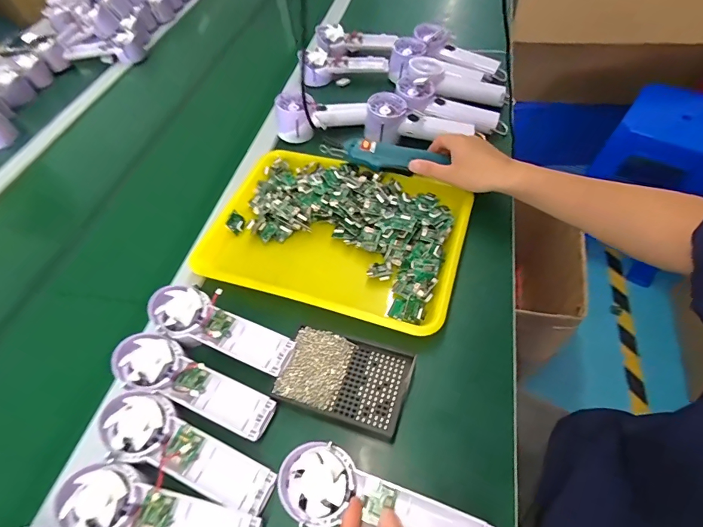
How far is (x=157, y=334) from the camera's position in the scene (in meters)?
0.433

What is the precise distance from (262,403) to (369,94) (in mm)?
635

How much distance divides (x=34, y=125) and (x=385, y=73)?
0.769 m

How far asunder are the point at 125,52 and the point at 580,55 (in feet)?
4.068

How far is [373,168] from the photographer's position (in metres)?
0.562

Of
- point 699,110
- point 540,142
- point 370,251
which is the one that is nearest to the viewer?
point 370,251

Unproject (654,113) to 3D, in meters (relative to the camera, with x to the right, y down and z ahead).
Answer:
(0.802, -0.398, 1.036)

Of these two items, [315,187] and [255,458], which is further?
[315,187]

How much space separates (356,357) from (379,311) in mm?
83

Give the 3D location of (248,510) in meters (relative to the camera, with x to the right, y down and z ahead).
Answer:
(-0.092, 0.220, 0.348)

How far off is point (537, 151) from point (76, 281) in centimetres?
158.4

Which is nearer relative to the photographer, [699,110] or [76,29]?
[76,29]

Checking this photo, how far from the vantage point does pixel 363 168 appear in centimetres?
57.5

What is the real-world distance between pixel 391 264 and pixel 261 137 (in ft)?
1.169

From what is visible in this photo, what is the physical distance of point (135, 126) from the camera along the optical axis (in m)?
1.011

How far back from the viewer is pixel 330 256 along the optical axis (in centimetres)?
53.6

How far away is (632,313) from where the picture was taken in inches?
45.04

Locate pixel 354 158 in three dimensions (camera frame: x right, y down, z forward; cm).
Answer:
(0.5, -15.1, 56.4)

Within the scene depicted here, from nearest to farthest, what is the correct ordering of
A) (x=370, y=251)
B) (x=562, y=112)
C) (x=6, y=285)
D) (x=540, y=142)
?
(x=370, y=251) < (x=6, y=285) < (x=562, y=112) < (x=540, y=142)

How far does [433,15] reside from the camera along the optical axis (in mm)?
1145

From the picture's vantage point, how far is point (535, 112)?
1.366 meters

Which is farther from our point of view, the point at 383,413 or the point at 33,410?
the point at 33,410

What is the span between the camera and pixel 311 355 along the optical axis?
0.426m
